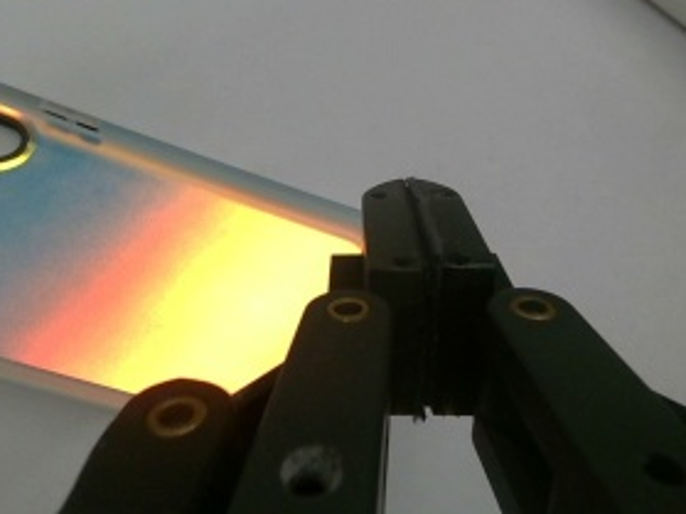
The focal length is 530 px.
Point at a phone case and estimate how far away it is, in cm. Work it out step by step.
Pixel: (84, 264)
Edges: (28, 382), (118, 129)
Apparent size = √((118 - 28)² + (382 - 129)²) = 269 px
True size ≈ 7.8 cm
Depth = focal length · true size / apparent size = 530 · 7.8 / 269 = 15.4 cm
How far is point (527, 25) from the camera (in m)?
0.263
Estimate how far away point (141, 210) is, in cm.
15.7
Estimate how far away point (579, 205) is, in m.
0.211
